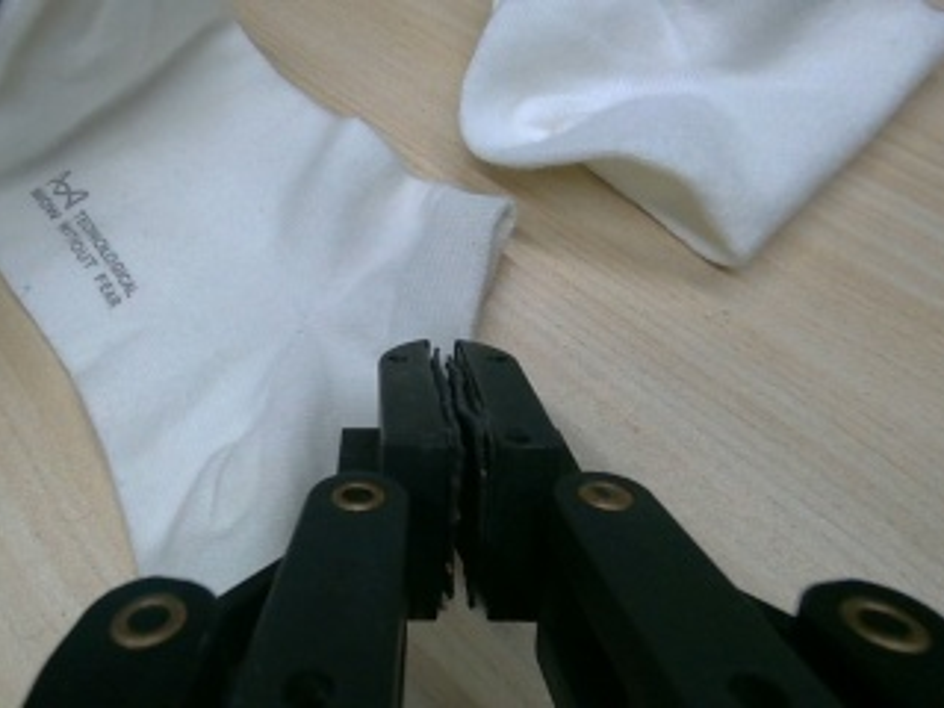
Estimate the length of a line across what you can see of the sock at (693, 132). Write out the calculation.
True span ~ 8.6 cm
Opposite edges: (464, 132), (874, 132)
Span in the image = 874 - 464 = 410 px
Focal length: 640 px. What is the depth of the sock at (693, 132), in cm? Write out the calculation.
Depth = focal length * true span / span in the image = 640 * 8.6 / 410 = 13.4 cm
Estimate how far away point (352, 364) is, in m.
0.10
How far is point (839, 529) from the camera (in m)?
0.10
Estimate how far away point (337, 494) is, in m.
0.07
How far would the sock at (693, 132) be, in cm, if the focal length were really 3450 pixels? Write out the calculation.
Depth = focal length * true span / span in the image = 3450 * 8.6 / 410 = 72.4 cm
